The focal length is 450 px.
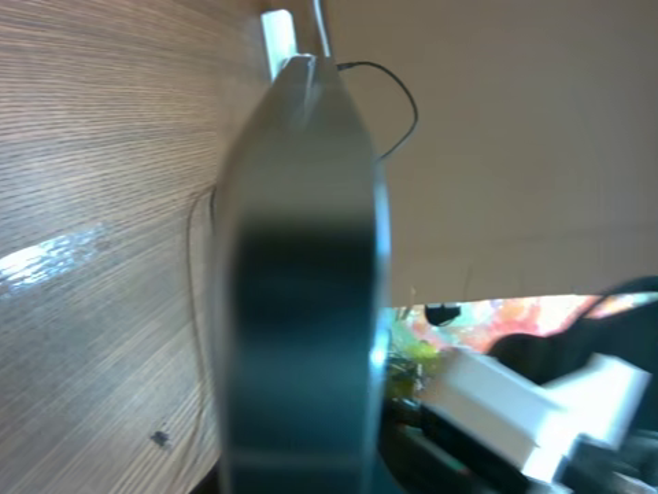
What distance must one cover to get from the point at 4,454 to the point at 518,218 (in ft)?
2.792

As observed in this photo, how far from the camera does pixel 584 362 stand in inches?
8.34

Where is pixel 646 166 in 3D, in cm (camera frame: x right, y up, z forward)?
(54.6, 13.8, 79.0)

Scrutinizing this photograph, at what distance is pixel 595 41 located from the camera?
0.755 meters

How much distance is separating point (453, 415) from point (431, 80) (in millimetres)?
791

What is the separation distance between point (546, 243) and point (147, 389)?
2.606 feet

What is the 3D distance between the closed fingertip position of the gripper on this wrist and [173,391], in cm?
23.0

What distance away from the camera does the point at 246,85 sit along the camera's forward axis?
17.82 inches

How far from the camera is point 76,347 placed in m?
0.217

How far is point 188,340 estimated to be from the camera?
1.036ft

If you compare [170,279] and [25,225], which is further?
[170,279]

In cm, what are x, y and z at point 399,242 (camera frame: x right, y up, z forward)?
(14.4, 1.0, 93.0)

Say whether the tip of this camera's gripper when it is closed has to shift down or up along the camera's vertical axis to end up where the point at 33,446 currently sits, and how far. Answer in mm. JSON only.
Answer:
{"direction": "down", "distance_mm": 55}

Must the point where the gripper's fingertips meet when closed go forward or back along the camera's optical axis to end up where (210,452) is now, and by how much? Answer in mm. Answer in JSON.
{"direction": "back", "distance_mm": 28}

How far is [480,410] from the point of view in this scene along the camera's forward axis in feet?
0.453

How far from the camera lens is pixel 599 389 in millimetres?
200

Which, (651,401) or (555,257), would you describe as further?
(555,257)

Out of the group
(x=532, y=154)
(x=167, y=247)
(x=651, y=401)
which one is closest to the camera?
(x=651, y=401)

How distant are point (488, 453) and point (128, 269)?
0.214m

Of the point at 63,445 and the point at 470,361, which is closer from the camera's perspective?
the point at 470,361

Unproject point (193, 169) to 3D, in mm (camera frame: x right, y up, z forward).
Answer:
(-105, 60, 341)

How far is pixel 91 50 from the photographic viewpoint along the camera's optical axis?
24.5 centimetres

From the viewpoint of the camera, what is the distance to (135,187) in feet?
0.892

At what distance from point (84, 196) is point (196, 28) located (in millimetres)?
206

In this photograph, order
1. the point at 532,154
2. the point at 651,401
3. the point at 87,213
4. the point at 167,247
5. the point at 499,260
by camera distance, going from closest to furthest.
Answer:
the point at 651,401 → the point at 87,213 → the point at 167,247 → the point at 532,154 → the point at 499,260

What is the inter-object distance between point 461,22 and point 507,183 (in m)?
0.298

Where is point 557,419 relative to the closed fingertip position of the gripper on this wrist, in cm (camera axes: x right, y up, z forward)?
(7.4, -1.7, 4.1)
